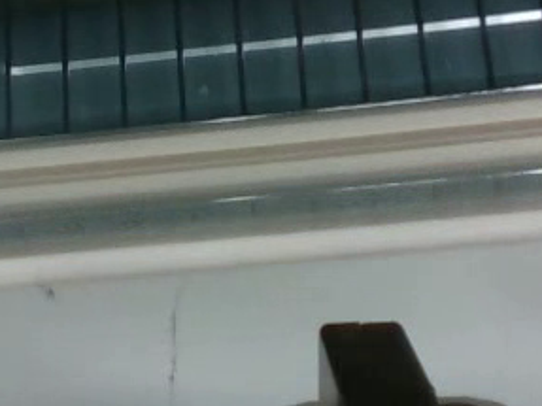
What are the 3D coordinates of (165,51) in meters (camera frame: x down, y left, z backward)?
(-0.066, 0.046, -0.502)

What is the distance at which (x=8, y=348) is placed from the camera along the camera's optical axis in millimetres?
471

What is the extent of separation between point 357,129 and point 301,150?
0.023m

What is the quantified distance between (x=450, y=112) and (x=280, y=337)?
4.38 inches

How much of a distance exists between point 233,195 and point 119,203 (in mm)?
46

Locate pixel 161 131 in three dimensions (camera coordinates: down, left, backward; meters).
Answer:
(-0.029, 0.044, -0.458)

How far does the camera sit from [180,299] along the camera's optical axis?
47.5cm

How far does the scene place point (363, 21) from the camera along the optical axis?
19.64 inches

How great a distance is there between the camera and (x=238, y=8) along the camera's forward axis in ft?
1.663

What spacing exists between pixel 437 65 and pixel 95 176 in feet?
0.492

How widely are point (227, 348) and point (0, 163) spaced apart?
4.69 inches

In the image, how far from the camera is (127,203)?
0.461 m

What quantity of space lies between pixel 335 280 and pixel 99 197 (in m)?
0.103

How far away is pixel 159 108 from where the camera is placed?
19.36 inches

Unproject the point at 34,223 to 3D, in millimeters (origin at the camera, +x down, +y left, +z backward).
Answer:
(8, 94, -451)

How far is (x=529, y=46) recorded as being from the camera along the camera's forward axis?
1.597ft

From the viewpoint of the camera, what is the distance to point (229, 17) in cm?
50.6

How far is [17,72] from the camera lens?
1.642ft
